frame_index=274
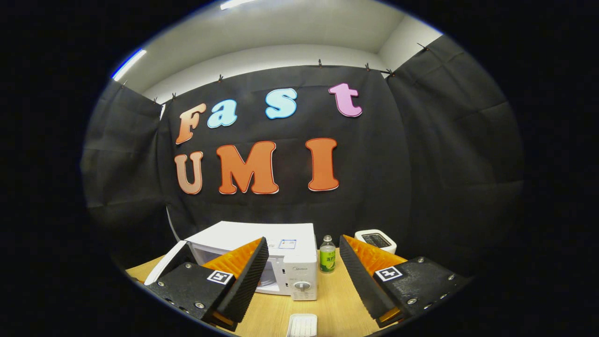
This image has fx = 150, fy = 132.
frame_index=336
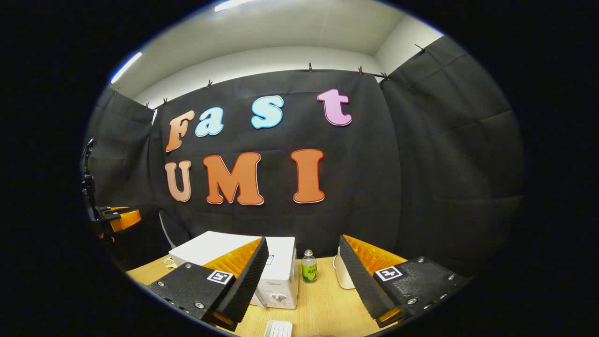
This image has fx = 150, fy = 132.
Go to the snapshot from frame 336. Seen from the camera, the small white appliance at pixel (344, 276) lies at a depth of 36.9 centimetres.
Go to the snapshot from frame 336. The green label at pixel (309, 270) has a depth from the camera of 42.7 centimetres.
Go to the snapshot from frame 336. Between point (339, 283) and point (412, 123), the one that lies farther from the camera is point (412, 123).
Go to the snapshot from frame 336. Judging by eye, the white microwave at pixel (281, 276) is 26.7 centimetres from the camera.
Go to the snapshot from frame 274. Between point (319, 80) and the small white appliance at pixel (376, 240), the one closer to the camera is the small white appliance at pixel (376, 240).
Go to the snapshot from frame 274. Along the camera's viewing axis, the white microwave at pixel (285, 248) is 32.9 centimetres out.
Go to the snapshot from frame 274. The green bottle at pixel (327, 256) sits 43.6 centimetres from the camera.
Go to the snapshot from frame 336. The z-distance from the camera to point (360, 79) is 79.7 centimetres.
